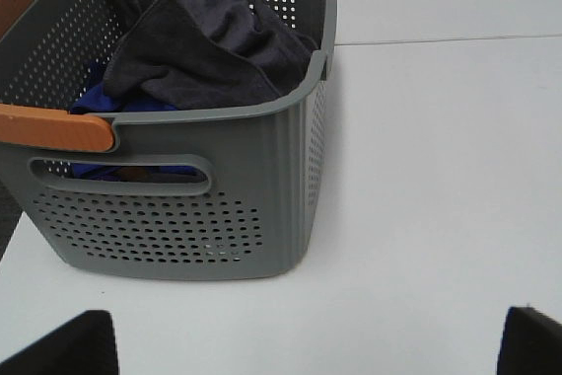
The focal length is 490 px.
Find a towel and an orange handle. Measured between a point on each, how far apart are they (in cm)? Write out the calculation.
Towel: at (207, 49), depth ≈ 46.8 cm
Orange handle: at (55, 129), depth ≈ 28.9 cm
Difference across the image ≈ 12.0 cm
Depth difference = 46.8 - 28.9 = 17.9 cm
Straight-line distance = √(difference across the image² + depth difference²) = √(12.0² + 17.9²) = 21.6 cm
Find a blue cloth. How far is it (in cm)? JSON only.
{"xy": [100, 100], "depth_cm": 49.9}
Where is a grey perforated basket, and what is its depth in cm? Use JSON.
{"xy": [192, 216], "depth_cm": 35.9}
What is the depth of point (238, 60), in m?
0.472
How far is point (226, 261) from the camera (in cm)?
40.5
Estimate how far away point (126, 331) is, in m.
0.405
